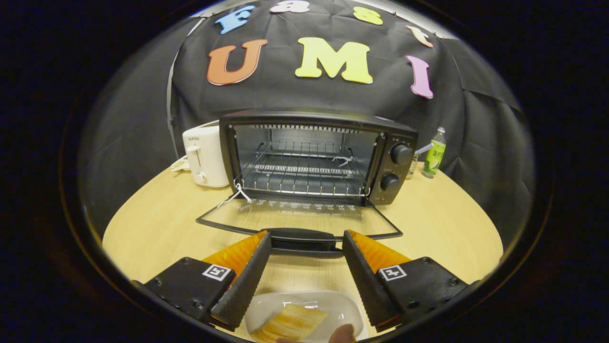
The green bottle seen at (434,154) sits 39.5 centimeters from the camera.
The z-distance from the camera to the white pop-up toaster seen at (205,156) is 27.4 centimeters.
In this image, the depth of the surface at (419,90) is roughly 49.5 centimeters.
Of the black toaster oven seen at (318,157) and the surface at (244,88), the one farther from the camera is the surface at (244,88).
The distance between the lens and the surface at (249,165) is 30.9 centimeters.
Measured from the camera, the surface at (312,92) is 55.1 centimeters away.
